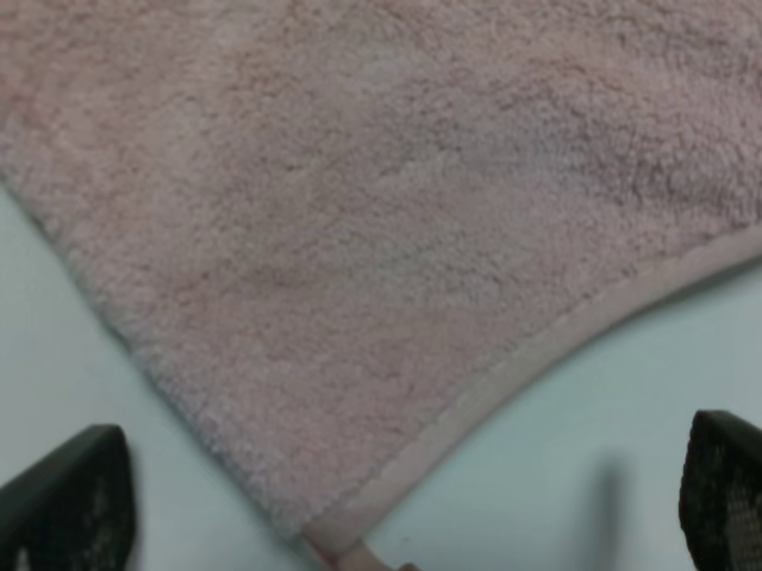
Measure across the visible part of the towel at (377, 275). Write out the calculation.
Physical size ≈ 10.4 cm
Endpoints: (76, 275), (705, 275)
Size in pixels = 705 − 76 = 629 px
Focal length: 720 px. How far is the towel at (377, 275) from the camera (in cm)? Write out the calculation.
Depth = focal length × physical size ÷ size in pixels = 720 × 10.4 ÷ 629 = 11.9 cm
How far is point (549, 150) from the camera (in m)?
0.124
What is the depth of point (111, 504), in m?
0.104
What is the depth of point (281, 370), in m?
0.114
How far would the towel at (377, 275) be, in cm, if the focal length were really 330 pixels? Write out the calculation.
Depth = focal length × physical size ÷ size in pixels = 330 × 10.4 ÷ 629 = 5.5 cm
